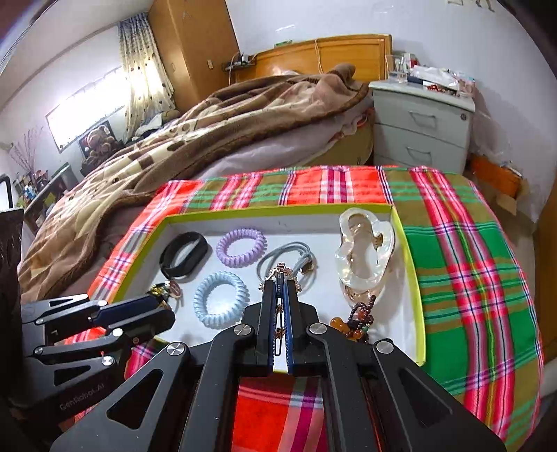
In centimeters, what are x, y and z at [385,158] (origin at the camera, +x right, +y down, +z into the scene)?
(43.9, -30.3, 75.1)

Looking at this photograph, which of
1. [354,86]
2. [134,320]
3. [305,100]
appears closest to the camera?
[134,320]

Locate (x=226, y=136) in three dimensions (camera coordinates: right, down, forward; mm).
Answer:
(-136, -263, 528)

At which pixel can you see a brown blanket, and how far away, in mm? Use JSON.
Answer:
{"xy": [226, 125], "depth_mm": 535}

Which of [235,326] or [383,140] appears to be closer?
[235,326]

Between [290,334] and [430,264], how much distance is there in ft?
0.558

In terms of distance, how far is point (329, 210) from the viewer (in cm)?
20.9

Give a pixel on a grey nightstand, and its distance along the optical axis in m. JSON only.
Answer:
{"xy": [421, 129], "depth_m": 0.558}

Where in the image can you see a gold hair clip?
[279, 269]

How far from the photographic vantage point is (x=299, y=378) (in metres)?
0.129

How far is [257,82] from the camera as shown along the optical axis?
109.1 cm

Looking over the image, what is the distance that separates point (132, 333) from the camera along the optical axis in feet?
0.337

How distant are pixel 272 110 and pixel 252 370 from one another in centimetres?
66.5

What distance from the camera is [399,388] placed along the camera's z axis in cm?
4.4

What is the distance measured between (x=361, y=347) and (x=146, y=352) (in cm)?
19.6

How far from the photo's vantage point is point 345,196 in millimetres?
256

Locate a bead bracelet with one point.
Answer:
(352,325)

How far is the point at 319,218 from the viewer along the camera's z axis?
216mm

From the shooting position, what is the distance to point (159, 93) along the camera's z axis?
1.783 metres

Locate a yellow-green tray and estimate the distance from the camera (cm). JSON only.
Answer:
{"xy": [414, 278], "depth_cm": 13.0}

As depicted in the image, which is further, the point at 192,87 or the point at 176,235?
the point at 192,87

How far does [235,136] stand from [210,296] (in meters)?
0.468
